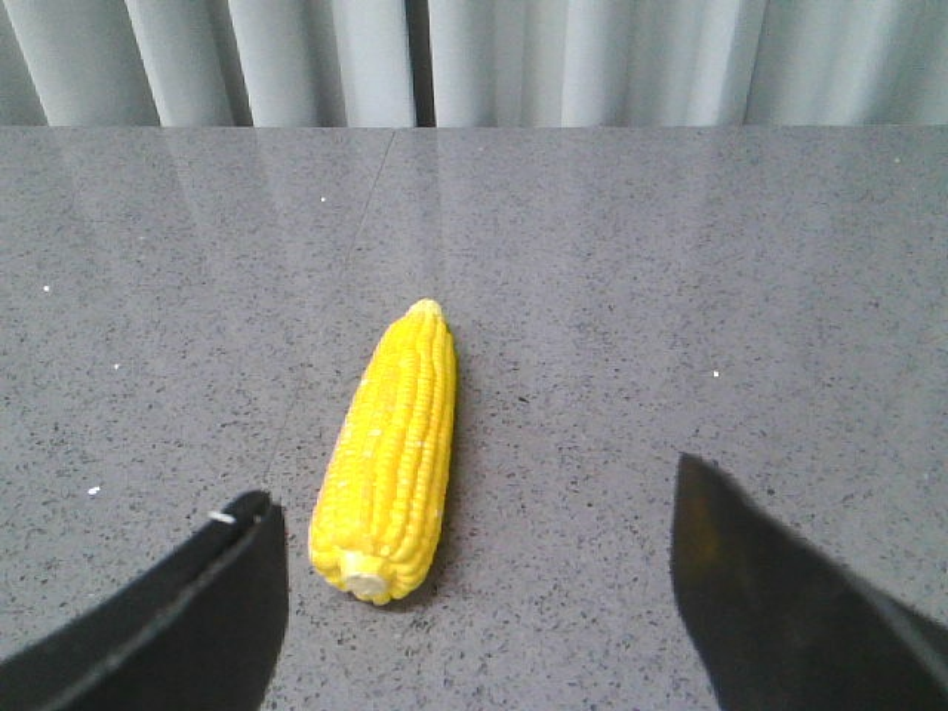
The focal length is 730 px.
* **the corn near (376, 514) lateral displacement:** left 39 millimetres
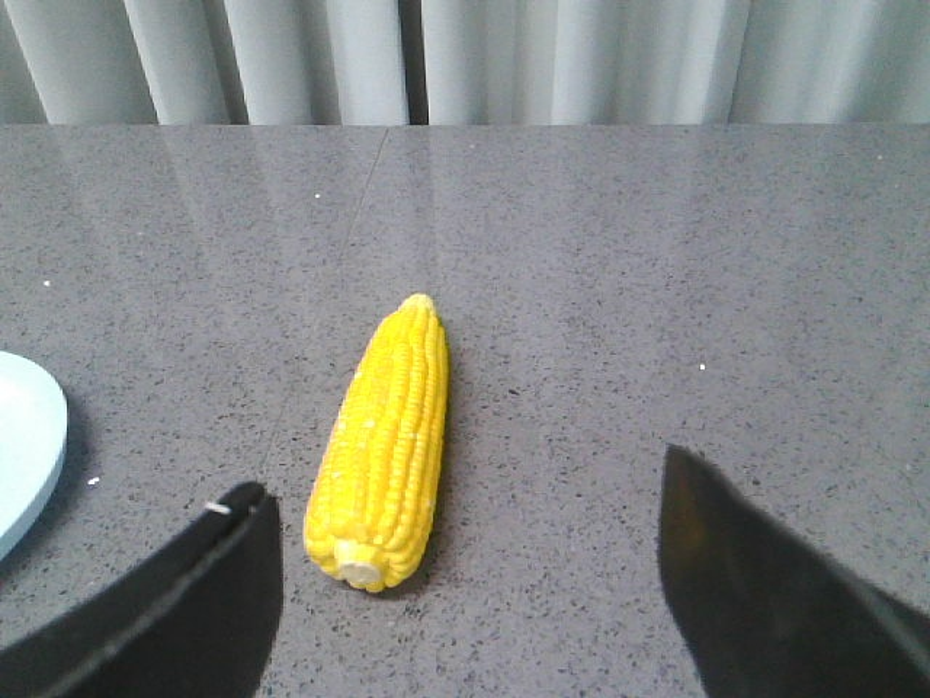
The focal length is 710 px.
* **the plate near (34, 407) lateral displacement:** left 223 millimetres
